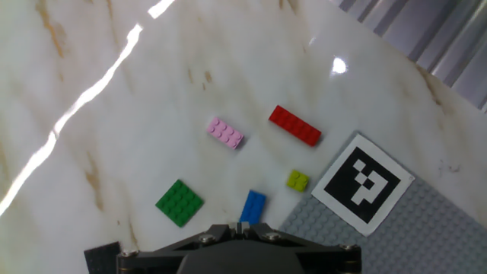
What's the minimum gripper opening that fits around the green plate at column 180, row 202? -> 3.2 cm
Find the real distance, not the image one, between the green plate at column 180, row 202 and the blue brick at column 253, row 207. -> 6.7 cm
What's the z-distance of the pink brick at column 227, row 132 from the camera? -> 31.4 cm
